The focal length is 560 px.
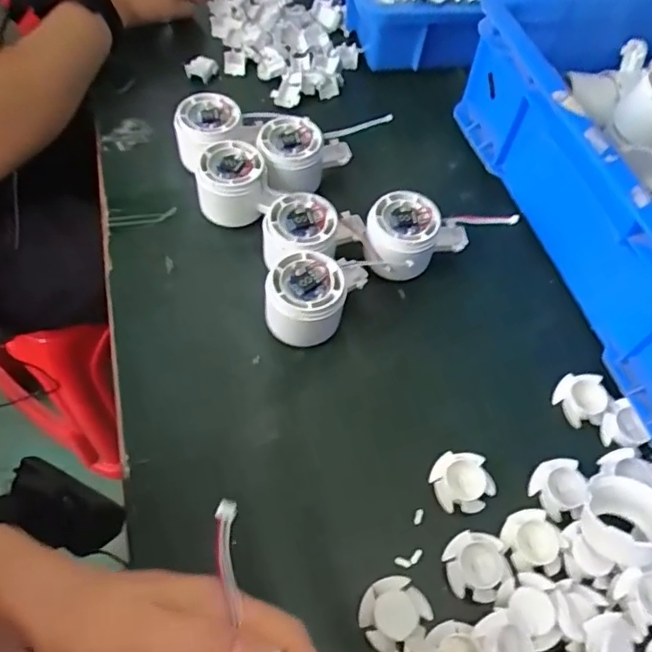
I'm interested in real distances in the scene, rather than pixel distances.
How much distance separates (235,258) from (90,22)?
28.0cm

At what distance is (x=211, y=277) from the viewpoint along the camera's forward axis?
477mm

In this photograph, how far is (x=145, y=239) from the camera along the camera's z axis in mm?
483

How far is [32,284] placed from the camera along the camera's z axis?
2.056 ft

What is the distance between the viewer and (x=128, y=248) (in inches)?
18.86

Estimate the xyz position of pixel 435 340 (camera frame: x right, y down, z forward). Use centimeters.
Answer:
(8.9, 1.2, 45.7)

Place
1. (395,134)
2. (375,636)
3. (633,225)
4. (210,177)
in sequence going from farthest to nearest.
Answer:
(395,134) → (210,177) → (633,225) → (375,636)

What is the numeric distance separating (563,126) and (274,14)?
1.155 ft

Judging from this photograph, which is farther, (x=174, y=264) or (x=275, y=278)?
(x=174, y=264)

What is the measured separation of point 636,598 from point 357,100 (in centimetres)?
50.9

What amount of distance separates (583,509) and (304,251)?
0.860 feet

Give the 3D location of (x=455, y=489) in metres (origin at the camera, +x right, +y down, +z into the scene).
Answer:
(0.089, 0.112, 0.387)

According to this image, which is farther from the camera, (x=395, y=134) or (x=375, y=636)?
(x=395, y=134)

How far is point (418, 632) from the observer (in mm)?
334

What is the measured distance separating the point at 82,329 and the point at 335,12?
50.6 cm

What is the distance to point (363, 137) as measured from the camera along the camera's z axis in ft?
1.887

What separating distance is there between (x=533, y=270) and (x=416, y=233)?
4.68 inches

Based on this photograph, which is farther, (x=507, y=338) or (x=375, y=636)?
(x=507, y=338)

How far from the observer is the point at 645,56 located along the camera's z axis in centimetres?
55.0

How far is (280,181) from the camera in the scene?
49.0 centimetres

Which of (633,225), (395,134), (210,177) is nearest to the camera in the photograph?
(633,225)

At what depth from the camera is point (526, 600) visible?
0.341 m

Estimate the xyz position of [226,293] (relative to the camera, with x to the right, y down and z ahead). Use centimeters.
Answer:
(-8.2, -2.7, 46.6)
